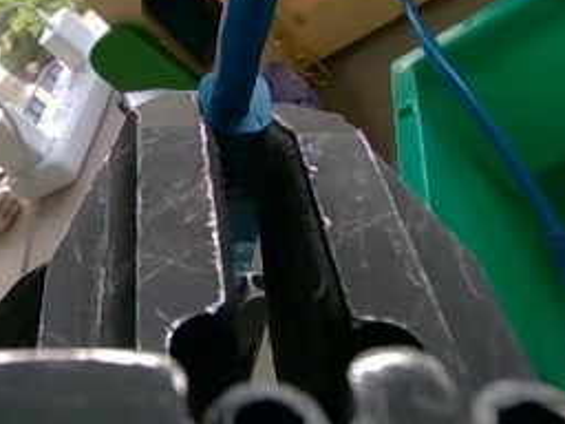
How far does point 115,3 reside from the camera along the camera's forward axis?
565 mm

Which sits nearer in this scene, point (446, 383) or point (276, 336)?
point (446, 383)

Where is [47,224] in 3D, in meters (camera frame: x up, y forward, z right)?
(-0.012, 0.799, -0.219)

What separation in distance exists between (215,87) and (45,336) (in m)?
0.03

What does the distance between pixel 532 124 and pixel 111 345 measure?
0.34 metres

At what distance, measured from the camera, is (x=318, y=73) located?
582mm

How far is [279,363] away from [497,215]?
0.29 meters

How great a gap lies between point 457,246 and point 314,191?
1.3cm

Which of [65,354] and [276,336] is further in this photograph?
[276,336]

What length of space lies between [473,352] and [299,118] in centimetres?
3.4

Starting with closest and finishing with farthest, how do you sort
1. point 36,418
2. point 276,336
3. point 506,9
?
point 36,418, point 276,336, point 506,9

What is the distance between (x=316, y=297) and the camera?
71 millimetres

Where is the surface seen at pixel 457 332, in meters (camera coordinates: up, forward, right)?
(-0.009, 0.069, 0.013)

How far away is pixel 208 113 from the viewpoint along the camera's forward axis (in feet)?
0.29

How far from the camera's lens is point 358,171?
3.30 inches

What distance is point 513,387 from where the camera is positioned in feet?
0.21

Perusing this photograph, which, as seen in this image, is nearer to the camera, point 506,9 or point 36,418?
point 36,418

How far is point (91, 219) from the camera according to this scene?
76 mm

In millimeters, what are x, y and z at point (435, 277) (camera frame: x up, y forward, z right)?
(-5, 73, 12)

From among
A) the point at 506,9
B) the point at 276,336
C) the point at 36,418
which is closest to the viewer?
the point at 36,418

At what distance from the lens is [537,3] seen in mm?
363

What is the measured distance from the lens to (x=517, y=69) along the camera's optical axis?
1.233 feet
